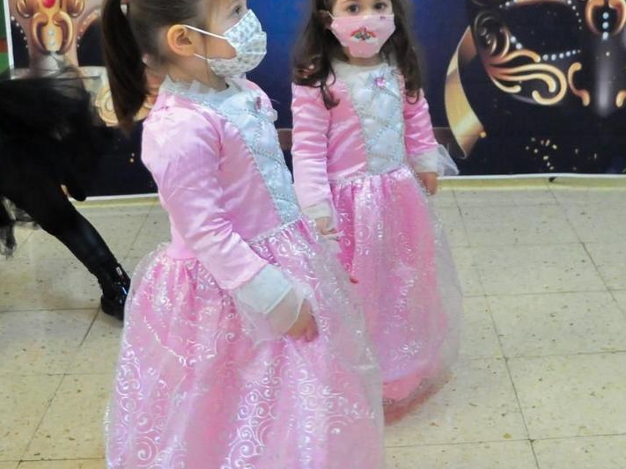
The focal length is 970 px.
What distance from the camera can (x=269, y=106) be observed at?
159cm

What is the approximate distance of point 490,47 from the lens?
3194 mm

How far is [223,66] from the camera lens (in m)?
1.50

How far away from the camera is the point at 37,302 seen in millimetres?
2857

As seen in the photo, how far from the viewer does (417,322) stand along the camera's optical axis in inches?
85.0

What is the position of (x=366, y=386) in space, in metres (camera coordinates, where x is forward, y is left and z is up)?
(1.67, -0.09, -0.25)

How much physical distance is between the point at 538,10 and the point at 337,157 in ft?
4.63

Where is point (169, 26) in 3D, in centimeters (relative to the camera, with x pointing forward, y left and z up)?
(149, 22, 32)

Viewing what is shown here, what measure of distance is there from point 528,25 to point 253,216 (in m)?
1.91

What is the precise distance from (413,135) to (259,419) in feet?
2.60

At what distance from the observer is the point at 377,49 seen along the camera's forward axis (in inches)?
78.3

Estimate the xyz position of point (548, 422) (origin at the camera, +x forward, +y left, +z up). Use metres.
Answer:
(2.11, -0.51, -0.40)

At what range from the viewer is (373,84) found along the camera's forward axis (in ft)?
6.59

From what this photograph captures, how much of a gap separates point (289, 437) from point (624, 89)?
217 centimetres

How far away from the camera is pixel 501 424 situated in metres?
2.11

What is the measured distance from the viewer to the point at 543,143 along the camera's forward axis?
3.34 metres
